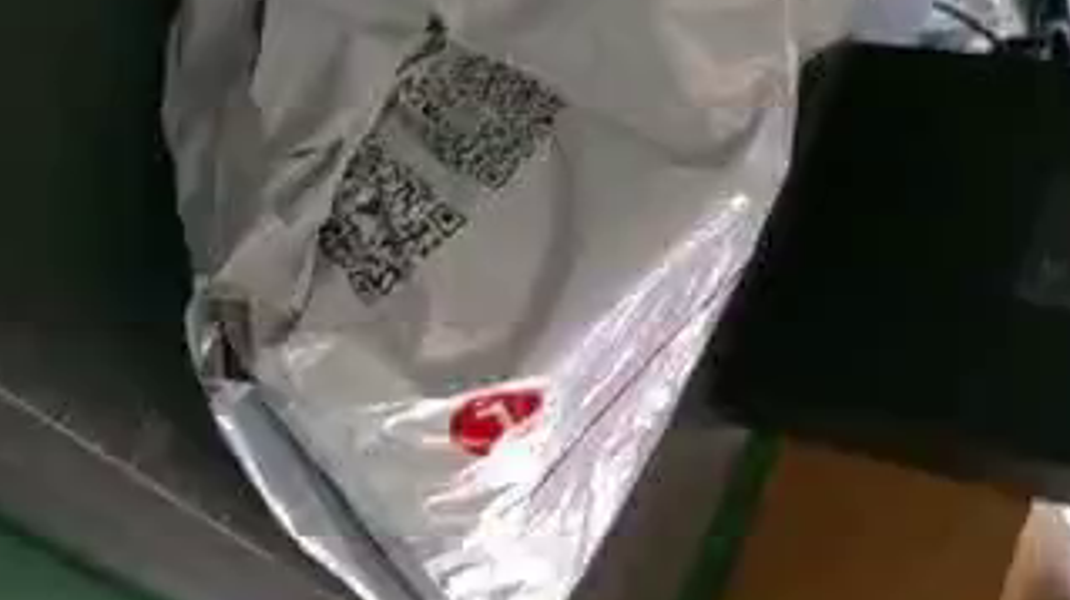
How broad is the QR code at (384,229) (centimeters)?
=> Around 2.3 cm
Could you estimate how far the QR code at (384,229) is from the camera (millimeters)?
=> Around 273 mm
